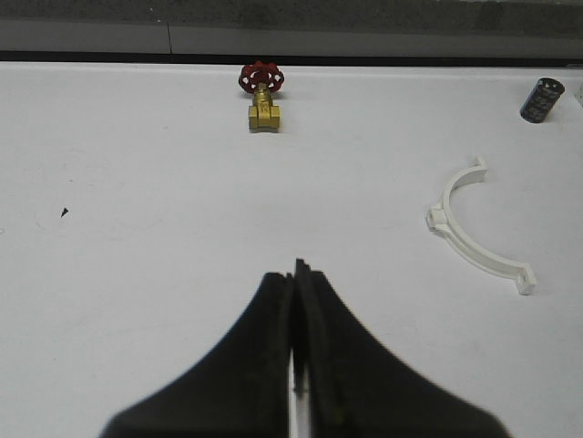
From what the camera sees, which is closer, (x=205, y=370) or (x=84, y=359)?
(x=205, y=370)

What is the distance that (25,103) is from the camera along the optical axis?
1.621 ft

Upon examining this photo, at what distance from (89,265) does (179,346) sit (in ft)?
0.352

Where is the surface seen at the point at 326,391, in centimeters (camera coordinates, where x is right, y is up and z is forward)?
(0.5, -3.0, 6.9)

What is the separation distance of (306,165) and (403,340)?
20.0 cm

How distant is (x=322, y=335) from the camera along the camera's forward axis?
0.286 feet

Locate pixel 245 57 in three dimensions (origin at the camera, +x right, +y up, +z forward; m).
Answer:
(-0.060, 0.181, 0.574)

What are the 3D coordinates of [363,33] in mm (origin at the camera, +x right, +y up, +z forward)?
(87, 204, 555)

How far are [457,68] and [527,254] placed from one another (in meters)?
0.289

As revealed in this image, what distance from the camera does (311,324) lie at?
0.301 ft

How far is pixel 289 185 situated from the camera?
17.73 inches

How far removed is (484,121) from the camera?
536 millimetres

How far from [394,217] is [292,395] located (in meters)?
0.252

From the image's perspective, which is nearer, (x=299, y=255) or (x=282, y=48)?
(x=299, y=255)

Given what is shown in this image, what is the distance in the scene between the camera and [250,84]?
51.5 cm

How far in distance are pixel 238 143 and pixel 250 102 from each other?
0.228 feet

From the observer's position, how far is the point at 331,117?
52.1 cm

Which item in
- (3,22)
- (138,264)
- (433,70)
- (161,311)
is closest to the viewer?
(161,311)

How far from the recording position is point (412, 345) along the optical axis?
35.5 cm

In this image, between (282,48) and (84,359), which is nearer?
(84,359)

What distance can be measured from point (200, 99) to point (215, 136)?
63 mm

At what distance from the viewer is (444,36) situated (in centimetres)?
57.1

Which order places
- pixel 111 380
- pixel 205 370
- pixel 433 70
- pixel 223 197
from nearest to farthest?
pixel 205 370
pixel 111 380
pixel 223 197
pixel 433 70
